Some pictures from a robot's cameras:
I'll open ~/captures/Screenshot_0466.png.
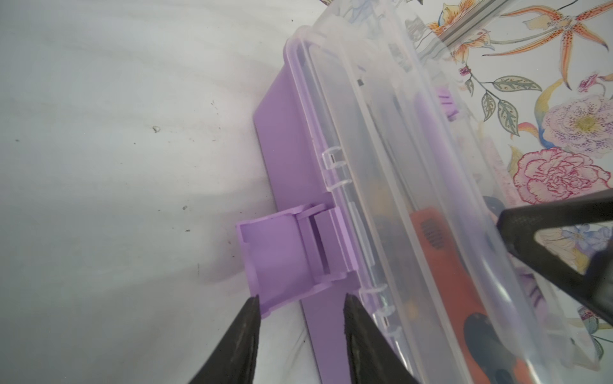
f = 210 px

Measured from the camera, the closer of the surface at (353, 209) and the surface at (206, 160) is the surface at (353, 209).
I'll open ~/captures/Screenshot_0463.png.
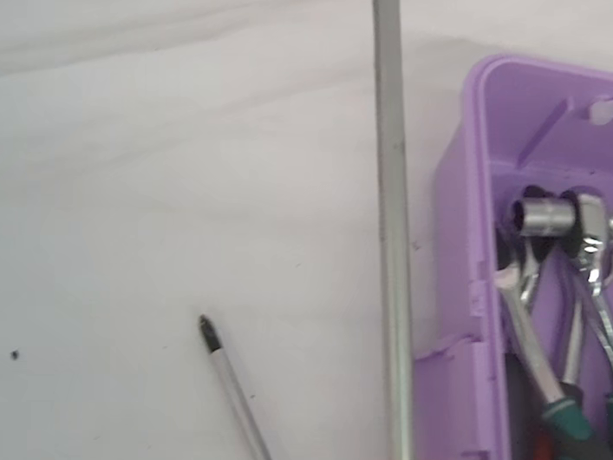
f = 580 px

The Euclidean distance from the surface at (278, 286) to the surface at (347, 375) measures 0.047 metres.
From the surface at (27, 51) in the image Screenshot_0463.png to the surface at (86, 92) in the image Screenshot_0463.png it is 0.033 metres.
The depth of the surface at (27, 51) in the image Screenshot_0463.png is 0.296 metres.
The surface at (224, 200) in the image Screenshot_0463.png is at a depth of 0.279 metres.
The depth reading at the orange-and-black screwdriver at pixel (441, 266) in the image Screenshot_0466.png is 0.103 metres.
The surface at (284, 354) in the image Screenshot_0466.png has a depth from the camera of 0.146 metres.
